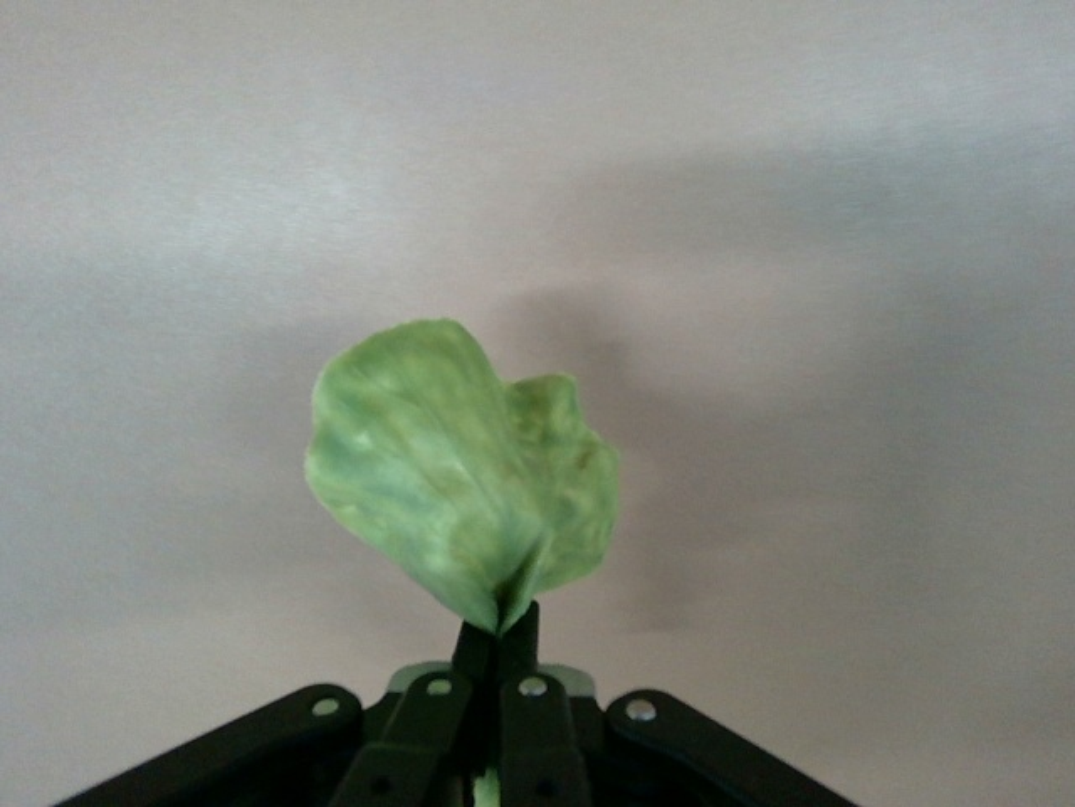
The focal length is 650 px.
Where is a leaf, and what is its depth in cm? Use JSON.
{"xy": [476, 478], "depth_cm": 13.6}
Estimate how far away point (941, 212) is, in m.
0.221
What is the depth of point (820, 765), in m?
0.293
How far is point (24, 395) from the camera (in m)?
0.247
